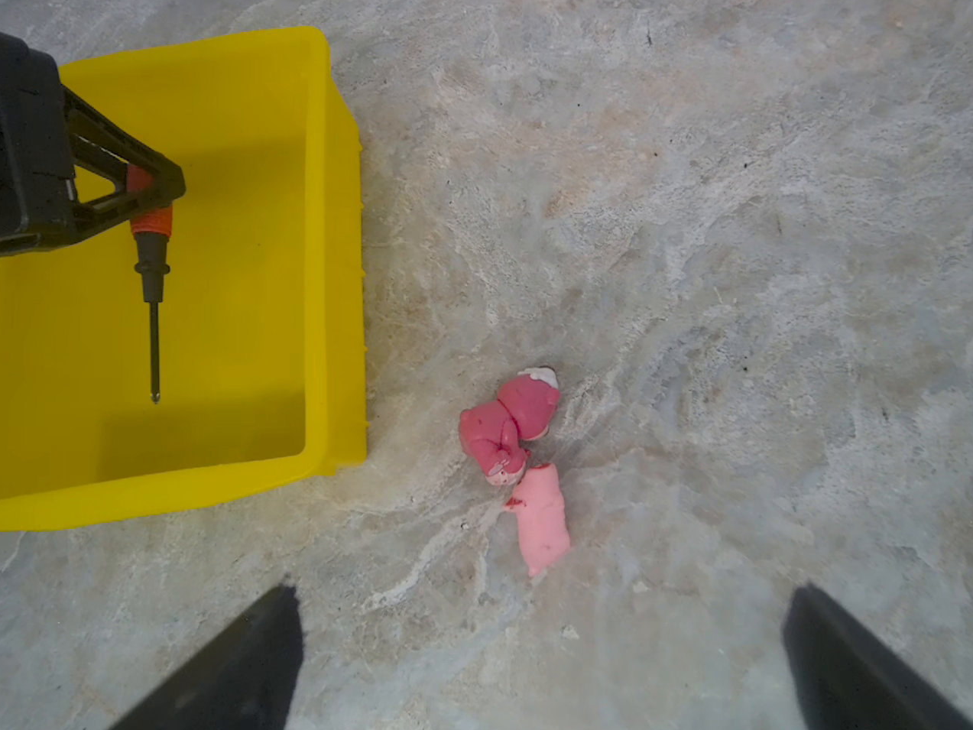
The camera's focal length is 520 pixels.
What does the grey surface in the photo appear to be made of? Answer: Concrete or stone
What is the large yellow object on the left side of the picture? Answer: An open bin
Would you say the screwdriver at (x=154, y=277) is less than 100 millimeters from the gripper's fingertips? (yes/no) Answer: no
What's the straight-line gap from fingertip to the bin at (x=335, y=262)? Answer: 225 millimeters
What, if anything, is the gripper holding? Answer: The gripper is holding a screwdriver by its handle.
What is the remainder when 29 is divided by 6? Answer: The remainder is 5, since 6 multiplied by 4 is 24.
